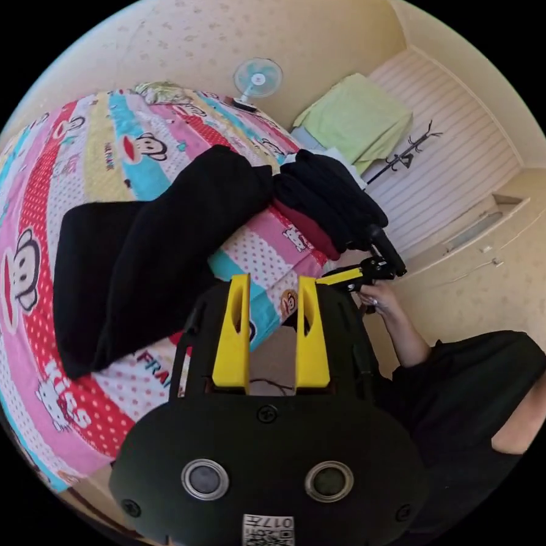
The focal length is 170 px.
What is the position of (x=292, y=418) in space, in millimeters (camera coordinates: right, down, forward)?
(6, 46, 43)

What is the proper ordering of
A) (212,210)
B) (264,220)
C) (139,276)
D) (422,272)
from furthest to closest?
(422,272) → (264,220) → (212,210) → (139,276)

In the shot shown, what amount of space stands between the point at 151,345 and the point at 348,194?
628 mm

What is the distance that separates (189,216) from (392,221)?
277.4cm

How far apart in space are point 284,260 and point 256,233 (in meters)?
0.106

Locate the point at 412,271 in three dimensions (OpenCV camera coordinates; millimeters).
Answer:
(1628, -38, 1630)

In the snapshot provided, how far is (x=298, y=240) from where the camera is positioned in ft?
1.803

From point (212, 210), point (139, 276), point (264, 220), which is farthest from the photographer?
point (264, 220)

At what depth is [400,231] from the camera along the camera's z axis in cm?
215.8

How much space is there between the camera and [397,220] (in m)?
2.106

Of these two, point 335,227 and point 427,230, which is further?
point 427,230

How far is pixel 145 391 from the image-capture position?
7.45 inches

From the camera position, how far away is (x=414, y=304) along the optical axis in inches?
44.20

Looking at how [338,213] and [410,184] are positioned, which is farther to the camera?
[410,184]

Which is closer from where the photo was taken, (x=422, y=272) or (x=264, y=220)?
(x=264, y=220)

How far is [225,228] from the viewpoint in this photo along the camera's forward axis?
0.365 metres

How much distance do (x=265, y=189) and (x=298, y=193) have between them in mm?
117

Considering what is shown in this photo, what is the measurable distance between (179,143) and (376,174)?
90.90 inches

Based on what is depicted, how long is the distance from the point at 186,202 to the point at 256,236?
0.209 m

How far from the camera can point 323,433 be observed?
3.8 centimetres

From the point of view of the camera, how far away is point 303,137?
1.896 metres

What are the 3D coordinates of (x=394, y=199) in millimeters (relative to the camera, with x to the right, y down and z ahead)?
(1717, -1065, 1983)

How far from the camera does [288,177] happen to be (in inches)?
21.08
